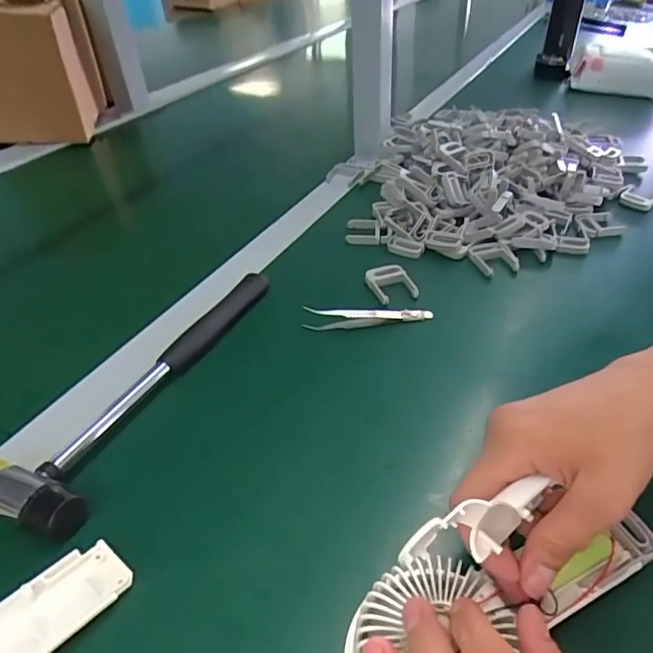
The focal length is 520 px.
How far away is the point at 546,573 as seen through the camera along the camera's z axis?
0.783ft

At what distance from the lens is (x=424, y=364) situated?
452 mm

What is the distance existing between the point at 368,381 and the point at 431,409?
0.060m

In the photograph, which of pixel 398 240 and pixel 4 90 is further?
pixel 4 90

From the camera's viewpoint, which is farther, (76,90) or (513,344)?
(76,90)

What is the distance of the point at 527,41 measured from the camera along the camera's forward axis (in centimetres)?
145.9

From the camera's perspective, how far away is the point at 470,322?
1.548ft

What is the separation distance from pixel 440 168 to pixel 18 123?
1.988 ft

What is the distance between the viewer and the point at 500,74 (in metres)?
1.204

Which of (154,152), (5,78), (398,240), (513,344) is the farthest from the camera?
(154,152)

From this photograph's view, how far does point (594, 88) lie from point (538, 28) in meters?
0.746

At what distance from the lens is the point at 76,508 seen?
321mm

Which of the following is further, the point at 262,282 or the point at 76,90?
the point at 76,90

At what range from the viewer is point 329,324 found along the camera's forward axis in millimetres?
457

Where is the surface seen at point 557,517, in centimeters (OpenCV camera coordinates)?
(11.3, 9.3, 23.7)

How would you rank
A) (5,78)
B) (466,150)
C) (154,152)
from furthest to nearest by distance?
(154,152)
(5,78)
(466,150)

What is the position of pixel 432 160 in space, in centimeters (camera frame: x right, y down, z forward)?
(13.6, -20.6, 63.7)

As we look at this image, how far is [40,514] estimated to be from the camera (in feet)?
1.038

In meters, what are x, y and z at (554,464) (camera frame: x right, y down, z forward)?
(0.111, 0.067, 0.236)

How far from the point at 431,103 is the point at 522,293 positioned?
2.202 ft

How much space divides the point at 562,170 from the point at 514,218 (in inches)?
5.85

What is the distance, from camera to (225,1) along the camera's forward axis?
1824 millimetres

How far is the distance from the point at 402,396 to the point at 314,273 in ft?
0.506
